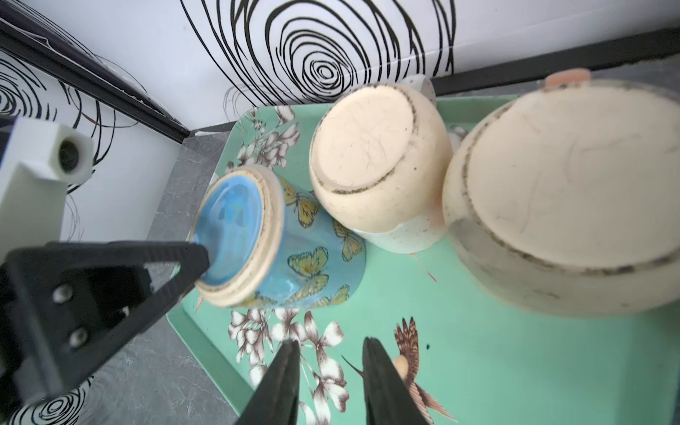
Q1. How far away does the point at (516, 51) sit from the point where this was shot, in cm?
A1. 22 cm.

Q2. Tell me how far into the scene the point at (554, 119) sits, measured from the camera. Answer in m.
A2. 0.10 m.

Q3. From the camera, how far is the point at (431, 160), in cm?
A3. 13 cm.

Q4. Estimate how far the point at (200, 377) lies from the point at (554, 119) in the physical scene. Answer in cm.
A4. 38 cm.

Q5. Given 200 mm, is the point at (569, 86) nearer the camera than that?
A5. Yes.

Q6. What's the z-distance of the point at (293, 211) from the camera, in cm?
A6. 14 cm.

